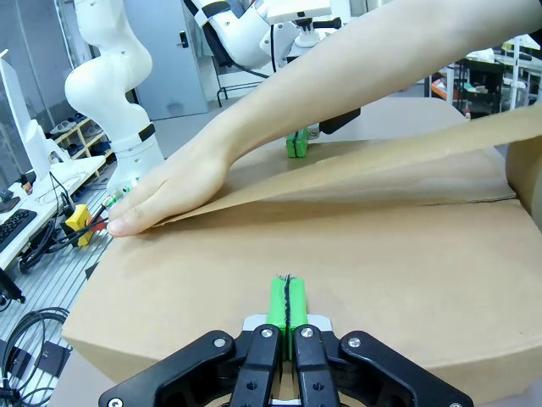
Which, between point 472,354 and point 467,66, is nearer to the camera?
point 472,354

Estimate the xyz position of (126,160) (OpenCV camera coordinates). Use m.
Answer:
(-0.342, -0.117, 0.662)

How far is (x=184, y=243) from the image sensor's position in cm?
22.2

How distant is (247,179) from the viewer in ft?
0.93

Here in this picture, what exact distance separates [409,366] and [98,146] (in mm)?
3575

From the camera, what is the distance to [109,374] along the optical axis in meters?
0.19

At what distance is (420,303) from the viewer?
14.8 centimetres

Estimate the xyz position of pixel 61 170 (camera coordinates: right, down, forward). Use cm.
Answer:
(-76.8, -14.8, 92.8)

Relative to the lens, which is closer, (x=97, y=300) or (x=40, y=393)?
(x=97, y=300)

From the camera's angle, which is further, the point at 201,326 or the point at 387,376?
the point at 201,326

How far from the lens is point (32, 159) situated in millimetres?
634

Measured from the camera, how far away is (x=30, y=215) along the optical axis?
71.4 cm

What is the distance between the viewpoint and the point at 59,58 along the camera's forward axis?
2559 mm

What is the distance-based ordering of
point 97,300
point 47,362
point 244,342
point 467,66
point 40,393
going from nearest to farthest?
point 244,342
point 97,300
point 40,393
point 47,362
point 467,66

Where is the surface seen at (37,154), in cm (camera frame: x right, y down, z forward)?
(-64.2, -15.3, 65.7)

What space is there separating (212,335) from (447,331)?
0.381 feet

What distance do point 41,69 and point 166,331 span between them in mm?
3580

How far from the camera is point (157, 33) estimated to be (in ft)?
10.36

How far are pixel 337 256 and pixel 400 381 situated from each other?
11.3 cm

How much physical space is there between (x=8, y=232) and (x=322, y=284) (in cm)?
92.2

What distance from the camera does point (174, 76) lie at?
351.7cm

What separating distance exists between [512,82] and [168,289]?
324.2 centimetres

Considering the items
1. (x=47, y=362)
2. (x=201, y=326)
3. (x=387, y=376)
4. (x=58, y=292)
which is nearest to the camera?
(x=387, y=376)
